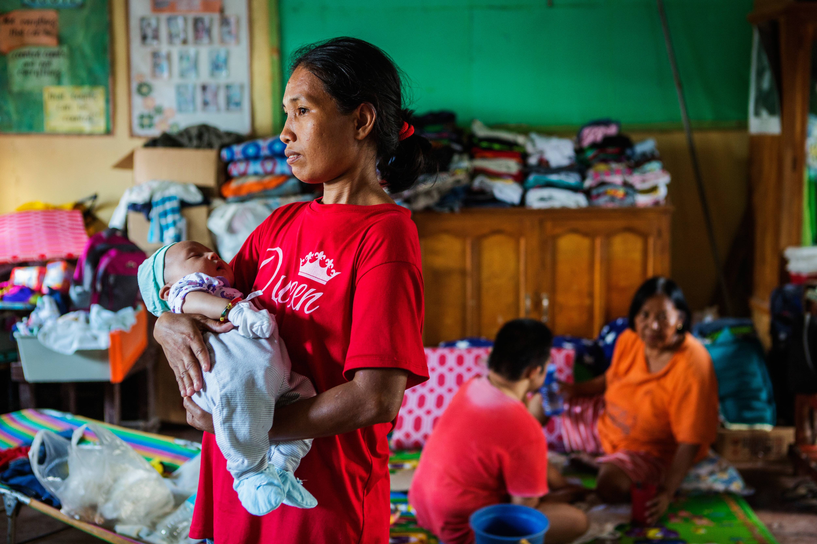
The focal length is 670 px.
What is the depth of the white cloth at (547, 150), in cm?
405.9
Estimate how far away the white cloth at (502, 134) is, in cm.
412.1
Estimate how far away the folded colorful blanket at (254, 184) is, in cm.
385.9
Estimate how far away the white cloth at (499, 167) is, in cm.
402.7
